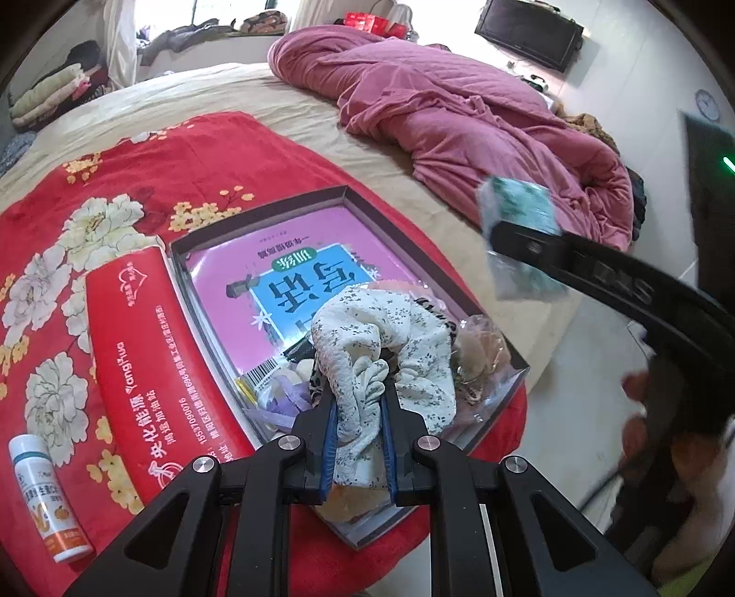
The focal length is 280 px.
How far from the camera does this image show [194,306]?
8.65 inches

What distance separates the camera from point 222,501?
0.198 feet

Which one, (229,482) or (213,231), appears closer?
(229,482)

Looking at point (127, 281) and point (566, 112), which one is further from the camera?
point (566, 112)

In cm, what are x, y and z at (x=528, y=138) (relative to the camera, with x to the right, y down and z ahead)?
(32.7, -34.7, 40.8)

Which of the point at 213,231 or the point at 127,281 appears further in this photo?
the point at 213,231

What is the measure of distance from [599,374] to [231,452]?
5.100 feet

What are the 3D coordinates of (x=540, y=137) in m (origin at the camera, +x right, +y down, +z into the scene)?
(0.407, -0.404, 0.458)

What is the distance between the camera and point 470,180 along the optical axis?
15.10 inches

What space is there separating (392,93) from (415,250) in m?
0.42

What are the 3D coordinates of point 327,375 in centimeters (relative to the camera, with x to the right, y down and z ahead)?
(-1.4, 2.4, 11.1)

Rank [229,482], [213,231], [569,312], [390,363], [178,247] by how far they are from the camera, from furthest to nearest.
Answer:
1. [569,312]
2. [213,231]
3. [178,247]
4. [390,363]
5. [229,482]

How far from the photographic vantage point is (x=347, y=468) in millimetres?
100

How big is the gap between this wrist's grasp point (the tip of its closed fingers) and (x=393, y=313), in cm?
3.9

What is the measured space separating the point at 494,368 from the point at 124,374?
255 millimetres

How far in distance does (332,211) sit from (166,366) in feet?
0.89

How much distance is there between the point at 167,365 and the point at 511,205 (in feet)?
0.69

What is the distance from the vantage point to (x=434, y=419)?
0.12 metres

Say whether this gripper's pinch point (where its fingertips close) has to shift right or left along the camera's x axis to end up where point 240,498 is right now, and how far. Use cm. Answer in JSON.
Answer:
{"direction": "left", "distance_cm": 3.5}

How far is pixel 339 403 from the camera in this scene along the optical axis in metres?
0.10

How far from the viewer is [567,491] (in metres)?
0.67

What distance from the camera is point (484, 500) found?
64mm

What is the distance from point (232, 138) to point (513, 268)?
52.4cm

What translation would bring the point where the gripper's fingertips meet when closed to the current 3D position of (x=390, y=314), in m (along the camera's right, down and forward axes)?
(0.013, -0.035, 0.003)

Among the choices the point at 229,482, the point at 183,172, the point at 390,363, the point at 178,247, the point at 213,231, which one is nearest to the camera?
the point at 229,482

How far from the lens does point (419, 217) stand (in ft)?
1.27

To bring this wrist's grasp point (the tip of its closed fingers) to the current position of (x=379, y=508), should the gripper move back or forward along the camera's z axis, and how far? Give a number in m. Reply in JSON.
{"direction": "forward", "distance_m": 0.035}
